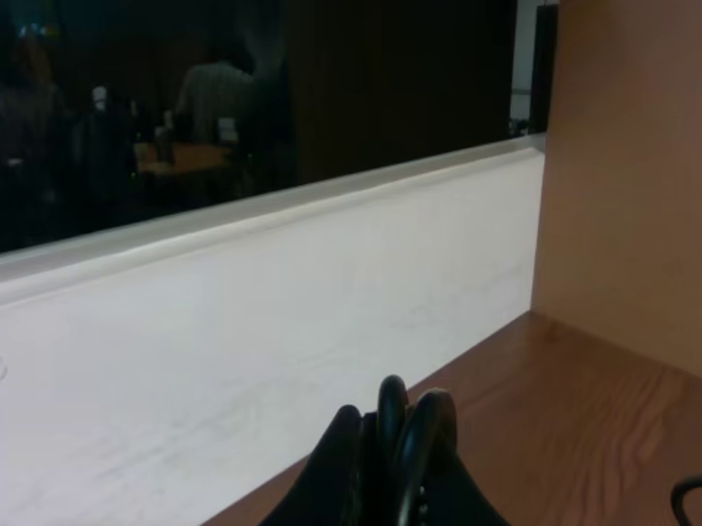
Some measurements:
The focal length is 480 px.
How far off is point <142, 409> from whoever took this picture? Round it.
around 51cm
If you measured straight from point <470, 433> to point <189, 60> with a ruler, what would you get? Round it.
around 64cm
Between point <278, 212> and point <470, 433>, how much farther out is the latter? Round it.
around 17cm
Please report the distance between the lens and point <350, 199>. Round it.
around 61cm
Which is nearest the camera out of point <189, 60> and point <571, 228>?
point <189, 60>
